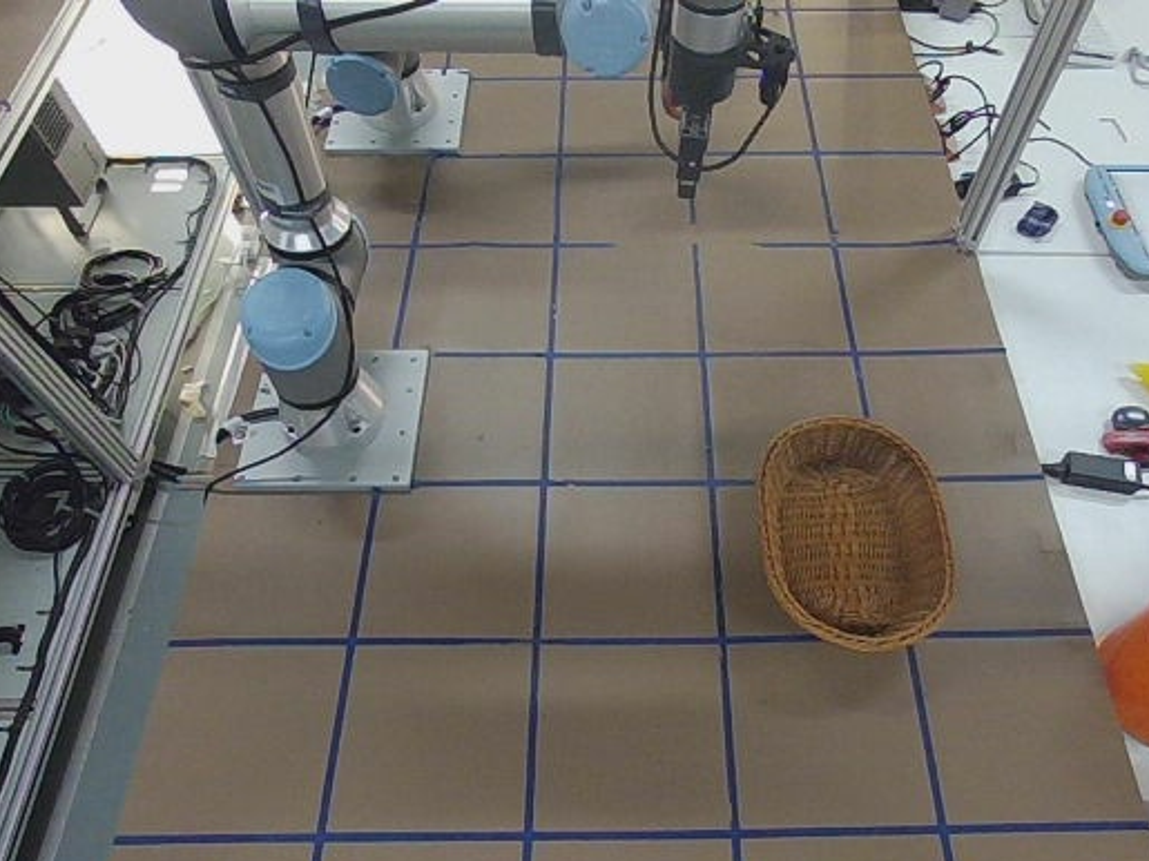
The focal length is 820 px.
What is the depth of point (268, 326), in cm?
102.1
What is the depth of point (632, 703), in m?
1.03
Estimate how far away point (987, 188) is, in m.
1.30
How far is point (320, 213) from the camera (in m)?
1.04
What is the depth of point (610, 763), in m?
0.99
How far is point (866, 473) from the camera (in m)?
1.16
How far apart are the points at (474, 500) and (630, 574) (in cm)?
25.2
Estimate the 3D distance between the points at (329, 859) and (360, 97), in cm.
117.5
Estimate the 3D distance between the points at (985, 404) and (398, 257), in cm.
99.2
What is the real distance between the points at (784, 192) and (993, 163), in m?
0.36
